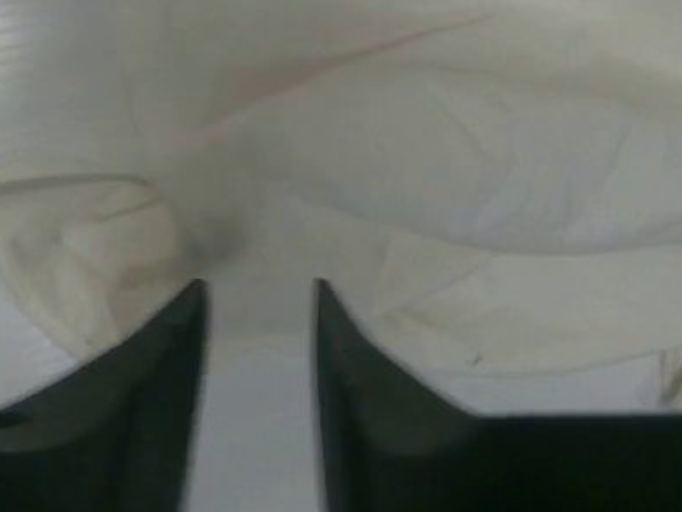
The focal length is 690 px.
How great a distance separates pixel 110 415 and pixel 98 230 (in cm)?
17.3

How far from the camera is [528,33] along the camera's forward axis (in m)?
0.27

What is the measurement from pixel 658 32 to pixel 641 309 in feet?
0.45

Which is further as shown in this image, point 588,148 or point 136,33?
point 588,148

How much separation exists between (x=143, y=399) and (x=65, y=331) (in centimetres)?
17.4

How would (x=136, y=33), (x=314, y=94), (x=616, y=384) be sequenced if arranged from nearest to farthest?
(x=136, y=33)
(x=314, y=94)
(x=616, y=384)

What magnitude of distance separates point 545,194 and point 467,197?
37 millimetres

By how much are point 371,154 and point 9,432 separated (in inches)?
7.75

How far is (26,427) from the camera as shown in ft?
0.23

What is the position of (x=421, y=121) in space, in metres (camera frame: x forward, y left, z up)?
(0.256, -0.030, 0.050)

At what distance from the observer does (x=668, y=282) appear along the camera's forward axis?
0.36 m

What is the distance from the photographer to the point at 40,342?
0.24m

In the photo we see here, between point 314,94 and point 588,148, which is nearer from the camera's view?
point 314,94

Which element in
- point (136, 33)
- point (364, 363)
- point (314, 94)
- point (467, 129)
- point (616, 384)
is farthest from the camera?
point (616, 384)

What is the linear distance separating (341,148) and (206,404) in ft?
0.38

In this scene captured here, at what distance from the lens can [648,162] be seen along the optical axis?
305 millimetres

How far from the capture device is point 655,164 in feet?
1.01

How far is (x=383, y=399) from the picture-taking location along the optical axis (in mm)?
86

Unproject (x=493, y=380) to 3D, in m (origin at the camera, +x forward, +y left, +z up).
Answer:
(0.332, -0.071, -0.058)

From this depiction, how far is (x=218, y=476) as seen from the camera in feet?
0.95

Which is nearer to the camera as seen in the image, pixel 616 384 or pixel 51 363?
pixel 51 363

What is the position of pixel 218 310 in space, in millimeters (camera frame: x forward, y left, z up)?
(263, 48, -21)

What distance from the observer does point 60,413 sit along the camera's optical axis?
0.251 feet
